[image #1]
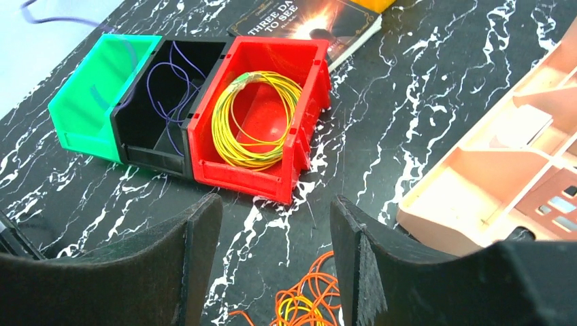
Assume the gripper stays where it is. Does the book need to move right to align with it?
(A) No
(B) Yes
A

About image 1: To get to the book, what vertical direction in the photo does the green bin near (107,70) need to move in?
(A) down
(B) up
B

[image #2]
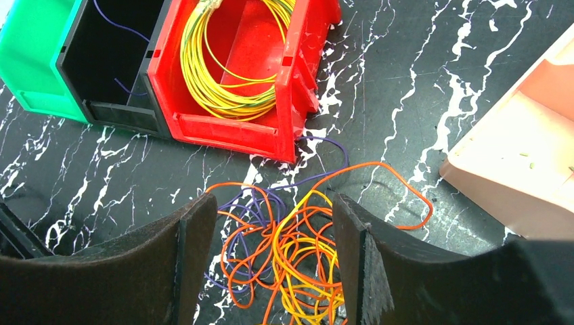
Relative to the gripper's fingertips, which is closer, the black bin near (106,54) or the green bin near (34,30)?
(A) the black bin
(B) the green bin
A

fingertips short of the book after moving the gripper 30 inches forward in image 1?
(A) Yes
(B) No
B

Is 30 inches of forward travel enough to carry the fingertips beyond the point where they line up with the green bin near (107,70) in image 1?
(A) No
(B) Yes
B

